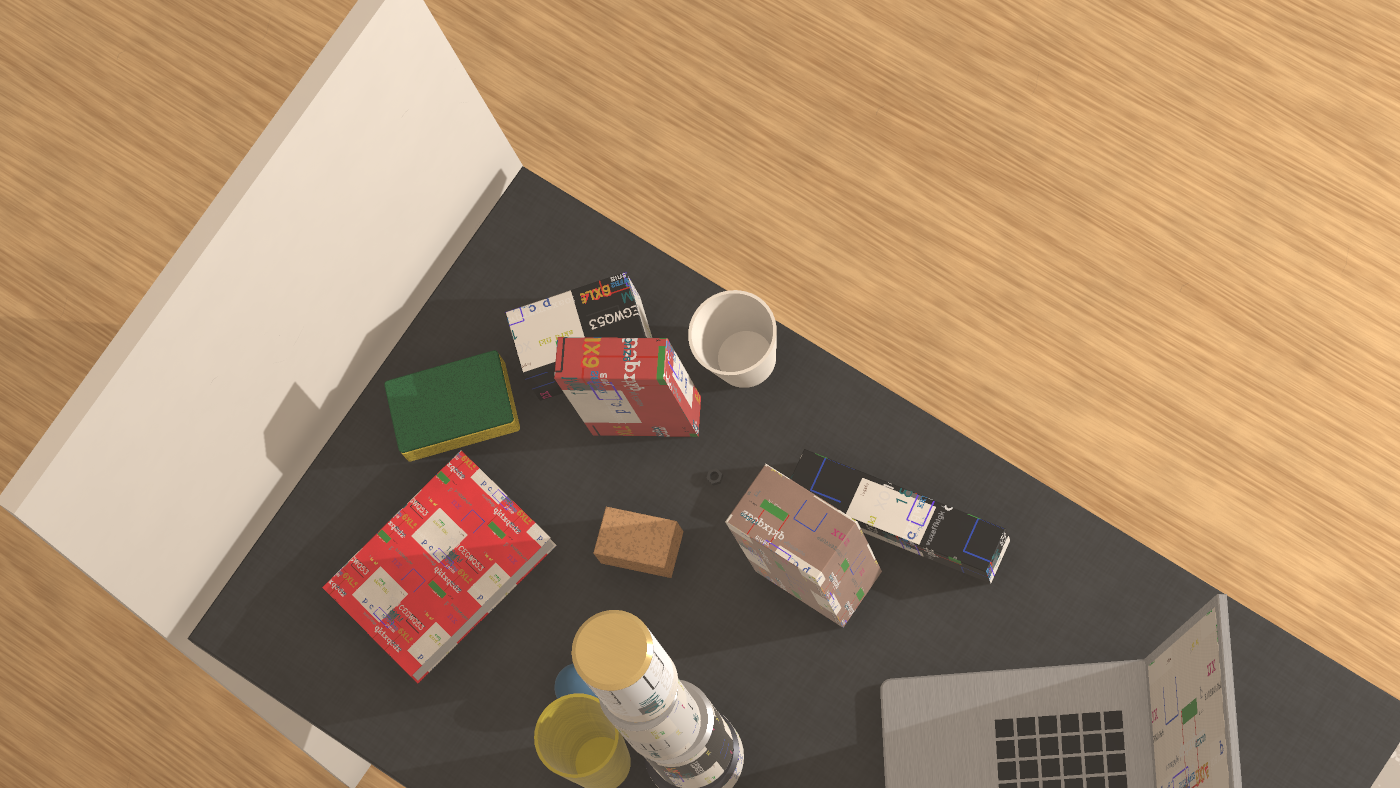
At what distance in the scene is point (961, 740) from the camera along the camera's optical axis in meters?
3.487

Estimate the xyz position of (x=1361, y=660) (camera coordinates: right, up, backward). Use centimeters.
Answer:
(68.9, -27.8, -416.0)

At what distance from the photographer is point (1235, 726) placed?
10.648ft

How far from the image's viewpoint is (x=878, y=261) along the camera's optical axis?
438.4 cm

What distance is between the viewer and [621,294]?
3.602 metres

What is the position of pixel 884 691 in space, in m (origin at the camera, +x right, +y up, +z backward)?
(0.162, -0.262, -3.511)

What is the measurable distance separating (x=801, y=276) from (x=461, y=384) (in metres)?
0.829

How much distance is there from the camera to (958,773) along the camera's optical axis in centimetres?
347.8

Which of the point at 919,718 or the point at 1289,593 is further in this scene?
the point at 1289,593

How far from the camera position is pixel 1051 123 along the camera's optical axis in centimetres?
439.7

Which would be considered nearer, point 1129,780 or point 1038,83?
point 1129,780

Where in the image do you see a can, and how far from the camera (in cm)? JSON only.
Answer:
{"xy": [625, 666], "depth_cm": 316.4}

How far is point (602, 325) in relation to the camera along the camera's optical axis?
359.6 cm

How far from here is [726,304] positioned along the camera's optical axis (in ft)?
11.800

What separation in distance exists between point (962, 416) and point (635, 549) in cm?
83.2

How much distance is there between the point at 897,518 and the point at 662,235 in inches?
38.44

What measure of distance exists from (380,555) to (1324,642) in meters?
1.101

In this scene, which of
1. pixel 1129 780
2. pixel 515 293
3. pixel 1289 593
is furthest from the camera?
pixel 1289 593
